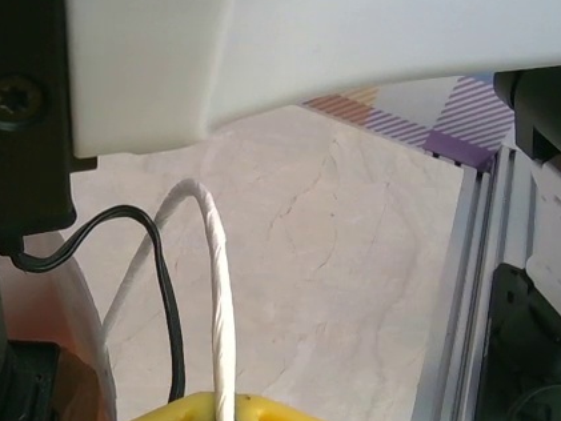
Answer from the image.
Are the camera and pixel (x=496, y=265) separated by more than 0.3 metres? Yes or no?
Yes.
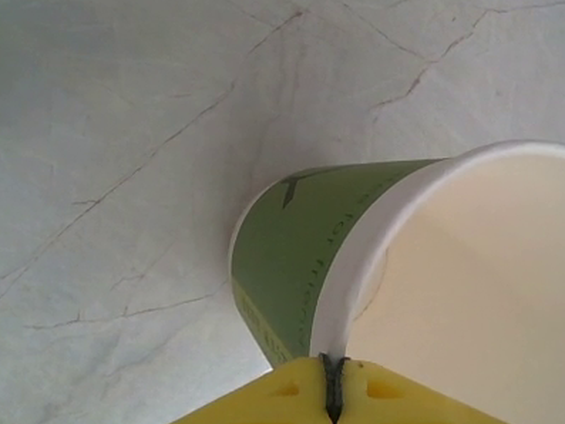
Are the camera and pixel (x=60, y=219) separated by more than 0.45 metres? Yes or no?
No.
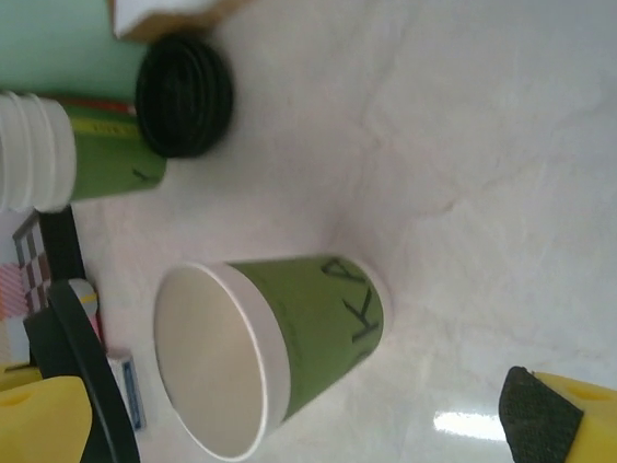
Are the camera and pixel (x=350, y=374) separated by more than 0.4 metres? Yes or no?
No.
